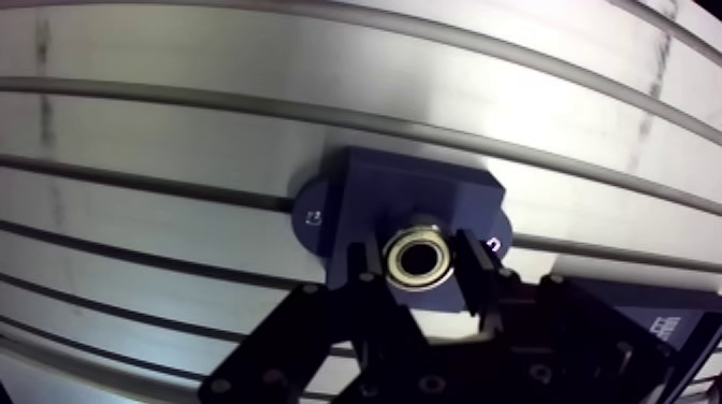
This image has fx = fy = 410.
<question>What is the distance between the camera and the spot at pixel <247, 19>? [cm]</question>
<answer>About 17.2cm</answer>
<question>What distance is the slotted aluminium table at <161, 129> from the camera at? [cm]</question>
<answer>About 19.3cm</answer>
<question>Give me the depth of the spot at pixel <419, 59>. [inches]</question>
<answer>About 7.1in</answer>
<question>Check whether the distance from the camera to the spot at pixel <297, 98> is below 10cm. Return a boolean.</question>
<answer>False</answer>
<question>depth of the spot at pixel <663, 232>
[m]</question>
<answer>About 0.225m</answer>
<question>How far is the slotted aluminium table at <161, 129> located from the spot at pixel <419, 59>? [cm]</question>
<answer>About 13.2cm</answer>
